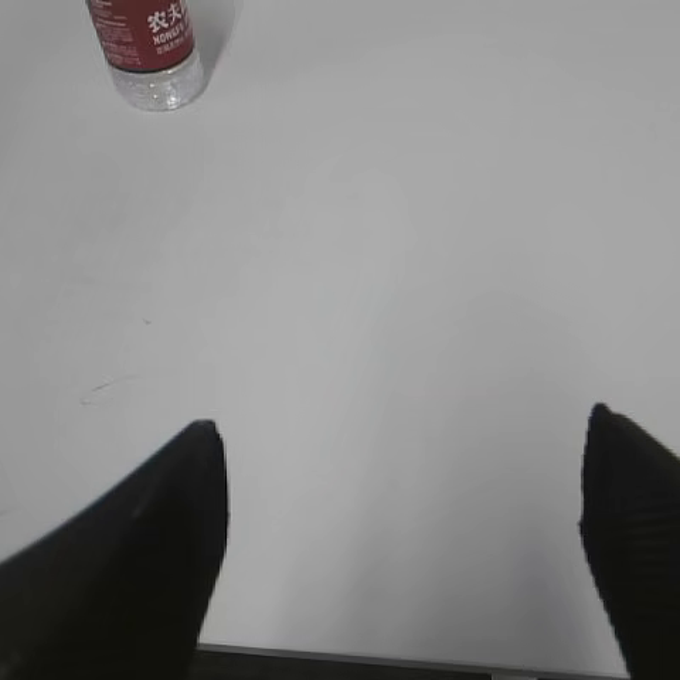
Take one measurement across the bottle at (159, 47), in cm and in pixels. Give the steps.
Actual size ≈ 6.0 cm
Edge pixels: (106, 61), (192, 39)
Apparent size = √((192 - 106)² + (61 - 39)²) = 89 px
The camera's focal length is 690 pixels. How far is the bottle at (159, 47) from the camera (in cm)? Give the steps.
Distance = focal length × actual size / apparent size = 690 × 6.0 / 89 = 46.5 cm
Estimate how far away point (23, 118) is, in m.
0.505
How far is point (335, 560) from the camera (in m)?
0.329
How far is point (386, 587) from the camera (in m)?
0.323
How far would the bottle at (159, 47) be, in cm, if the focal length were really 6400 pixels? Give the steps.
Distance = focal length × actual size / apparent size = 6400 × 6.0 / 89 = 431.5 cm
